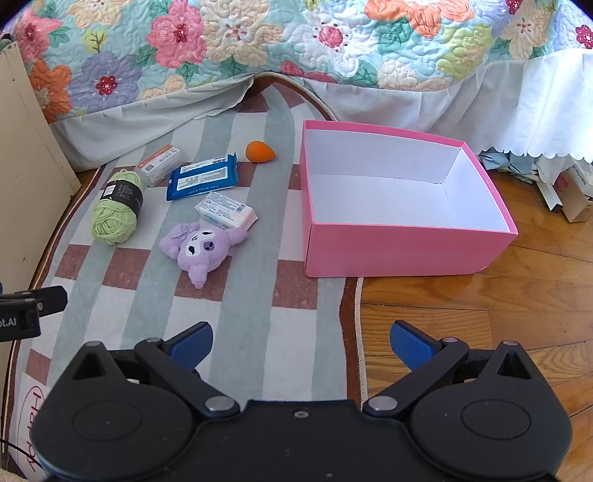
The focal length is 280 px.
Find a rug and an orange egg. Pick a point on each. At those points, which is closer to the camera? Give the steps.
Rug: at (285, 332), depth ≈ 31.7 cm
Orange egg: at (258, 151), depth ≈ 45.1 cm
Compare the depths: 31.7 < 45.1
Closer: rug
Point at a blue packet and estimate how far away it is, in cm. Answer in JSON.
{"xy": [213, 174], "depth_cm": 42.0}
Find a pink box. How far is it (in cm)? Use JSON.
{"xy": [394, 201], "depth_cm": 43.3}
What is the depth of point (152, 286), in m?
0.339
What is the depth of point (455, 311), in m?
0.340
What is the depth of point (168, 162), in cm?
44.1
